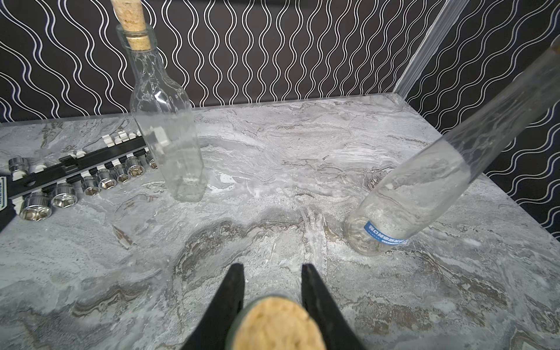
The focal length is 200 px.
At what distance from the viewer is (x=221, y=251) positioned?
0.317 m

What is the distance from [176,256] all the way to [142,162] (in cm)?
19.8

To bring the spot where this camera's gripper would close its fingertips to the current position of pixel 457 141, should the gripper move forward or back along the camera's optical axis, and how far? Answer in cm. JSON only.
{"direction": "forward", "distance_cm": 9.1}

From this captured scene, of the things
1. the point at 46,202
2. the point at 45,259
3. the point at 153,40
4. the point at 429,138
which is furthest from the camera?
the point at 429,138

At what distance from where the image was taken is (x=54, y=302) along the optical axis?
0.832 ft

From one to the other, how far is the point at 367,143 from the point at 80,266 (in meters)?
0.613

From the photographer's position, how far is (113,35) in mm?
398

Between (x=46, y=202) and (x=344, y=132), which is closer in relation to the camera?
(x=46, y=202)

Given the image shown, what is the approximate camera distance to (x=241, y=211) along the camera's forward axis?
362 millimetres

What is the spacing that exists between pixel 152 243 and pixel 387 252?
39.8 centimetres

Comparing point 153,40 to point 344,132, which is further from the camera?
point 344,132

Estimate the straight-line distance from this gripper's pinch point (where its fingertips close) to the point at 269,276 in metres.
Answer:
0.236

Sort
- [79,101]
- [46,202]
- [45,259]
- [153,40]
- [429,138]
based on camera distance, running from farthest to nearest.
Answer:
1. [429,138]
2. [79,101]
3. [46,202]
4. [45,259]
5. [153,40]

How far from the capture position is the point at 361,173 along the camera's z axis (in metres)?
0.458

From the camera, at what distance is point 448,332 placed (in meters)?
0.288

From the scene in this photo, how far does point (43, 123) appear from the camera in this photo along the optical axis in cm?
42.9

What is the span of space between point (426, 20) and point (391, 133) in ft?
1.139

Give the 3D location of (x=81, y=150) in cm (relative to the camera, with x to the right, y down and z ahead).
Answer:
(-38.9, -2.7, 39.1)

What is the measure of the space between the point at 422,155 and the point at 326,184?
0.220 metres

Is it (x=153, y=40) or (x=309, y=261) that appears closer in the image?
(x=153, y=40)

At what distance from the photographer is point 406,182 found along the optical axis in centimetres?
23.0

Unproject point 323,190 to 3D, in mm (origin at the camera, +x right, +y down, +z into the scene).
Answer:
(100, 50, 415)

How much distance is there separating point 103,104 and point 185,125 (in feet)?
1.278

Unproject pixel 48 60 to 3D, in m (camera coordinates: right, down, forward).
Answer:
(-0.459, -0.197, 0.393)

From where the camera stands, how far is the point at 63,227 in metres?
0.308

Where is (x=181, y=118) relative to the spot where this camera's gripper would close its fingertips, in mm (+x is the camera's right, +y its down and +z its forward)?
(-118, -105, 149)

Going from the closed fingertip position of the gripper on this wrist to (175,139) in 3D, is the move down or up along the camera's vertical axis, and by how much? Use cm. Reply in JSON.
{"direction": "up", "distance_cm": 8.2}
